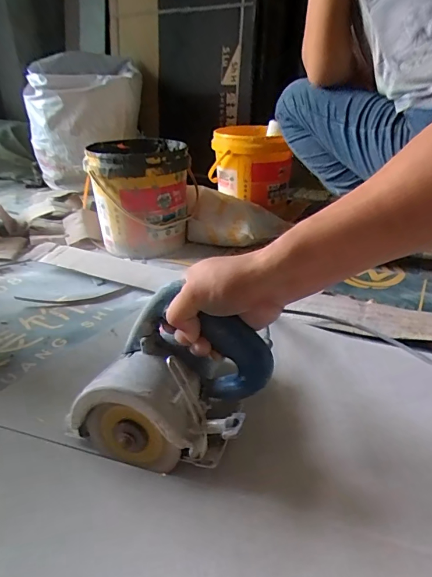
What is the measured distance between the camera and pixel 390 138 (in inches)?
28.98

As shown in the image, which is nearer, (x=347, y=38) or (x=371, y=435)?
(x=371, y=435)

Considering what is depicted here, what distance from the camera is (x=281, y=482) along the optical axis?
15.03 inches

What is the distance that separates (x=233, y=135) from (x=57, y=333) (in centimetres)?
70.5

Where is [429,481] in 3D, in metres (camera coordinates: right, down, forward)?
(0.200, 0.179, 0.375)

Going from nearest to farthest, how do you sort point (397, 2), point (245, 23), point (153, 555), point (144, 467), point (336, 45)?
point (153, 555) < point (144, 467) < point (397, 2) < point (336, 45) < point (245, 23)

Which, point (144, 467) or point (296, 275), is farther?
point (144, 467)

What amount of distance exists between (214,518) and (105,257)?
0.66 m

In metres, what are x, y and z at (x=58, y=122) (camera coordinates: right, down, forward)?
(-0.479, -0.506, 1.223)

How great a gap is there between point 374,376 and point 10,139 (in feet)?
5.14

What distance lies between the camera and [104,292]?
812mm

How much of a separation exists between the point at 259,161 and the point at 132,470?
910 millimetres

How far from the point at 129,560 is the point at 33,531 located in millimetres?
92

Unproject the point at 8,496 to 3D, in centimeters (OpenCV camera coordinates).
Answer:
(-19.4, 19.4, 37.6)

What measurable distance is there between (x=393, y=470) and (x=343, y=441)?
5.2 centimetres

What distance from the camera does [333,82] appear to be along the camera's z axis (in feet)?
2.79

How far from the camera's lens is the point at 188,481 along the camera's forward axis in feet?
1.25

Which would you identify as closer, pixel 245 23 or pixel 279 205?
pixel 279 205

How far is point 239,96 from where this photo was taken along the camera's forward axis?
1446 millimetres

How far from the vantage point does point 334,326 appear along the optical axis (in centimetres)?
68.0

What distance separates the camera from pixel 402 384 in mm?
510

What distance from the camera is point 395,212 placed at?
30.6 cm

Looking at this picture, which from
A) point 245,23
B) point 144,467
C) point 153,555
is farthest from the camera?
point 245,23
